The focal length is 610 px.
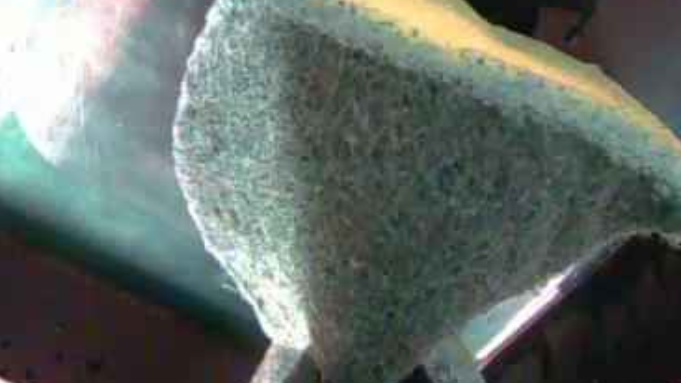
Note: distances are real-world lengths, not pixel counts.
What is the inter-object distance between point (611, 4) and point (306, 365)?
0.086 m

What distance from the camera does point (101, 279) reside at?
195 millimetres

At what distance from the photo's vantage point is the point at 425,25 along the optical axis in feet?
0.226

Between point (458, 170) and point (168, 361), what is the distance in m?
0.161

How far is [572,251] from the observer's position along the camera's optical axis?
0.076 metres

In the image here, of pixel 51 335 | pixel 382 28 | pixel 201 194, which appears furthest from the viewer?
pixel 51 335

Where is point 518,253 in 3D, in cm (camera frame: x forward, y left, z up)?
(7.5, -2.2, -0.8)

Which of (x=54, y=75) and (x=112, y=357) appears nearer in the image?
(x=54, y=75)

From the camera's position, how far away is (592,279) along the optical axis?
0.150 m

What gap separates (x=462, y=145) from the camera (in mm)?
68

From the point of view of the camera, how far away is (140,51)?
142 mm

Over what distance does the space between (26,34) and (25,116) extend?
2.5 centimetres

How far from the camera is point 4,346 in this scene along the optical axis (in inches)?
7.55

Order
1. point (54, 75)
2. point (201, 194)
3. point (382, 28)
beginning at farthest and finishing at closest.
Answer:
point (54, 75) → point (201, 194) → point (382, 28)

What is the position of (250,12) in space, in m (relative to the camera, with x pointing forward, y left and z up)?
(0.069, 0.010, 0.021)

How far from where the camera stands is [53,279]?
0.636 feet

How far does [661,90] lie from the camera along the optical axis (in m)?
0.120

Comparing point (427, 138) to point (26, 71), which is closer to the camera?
point (427, 138)

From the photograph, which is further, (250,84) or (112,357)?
(112,357)

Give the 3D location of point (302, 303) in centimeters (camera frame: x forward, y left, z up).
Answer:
(8.4, 0.5, -1.5)

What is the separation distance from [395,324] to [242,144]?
31 mm

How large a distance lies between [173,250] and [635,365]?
0.415 ft

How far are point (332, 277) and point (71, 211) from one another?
0.410 ft
